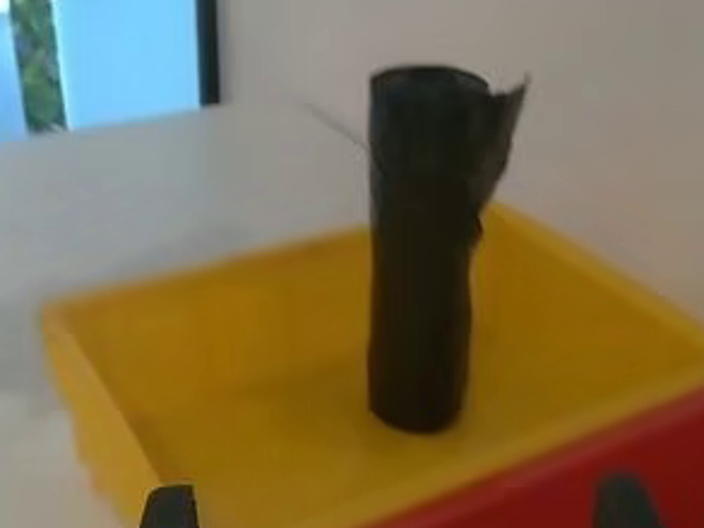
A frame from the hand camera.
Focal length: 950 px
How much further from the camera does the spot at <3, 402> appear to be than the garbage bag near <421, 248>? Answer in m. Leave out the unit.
0.09
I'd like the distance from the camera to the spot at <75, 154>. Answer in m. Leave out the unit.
0.76
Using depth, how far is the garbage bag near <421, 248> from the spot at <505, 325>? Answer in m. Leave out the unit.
0.14
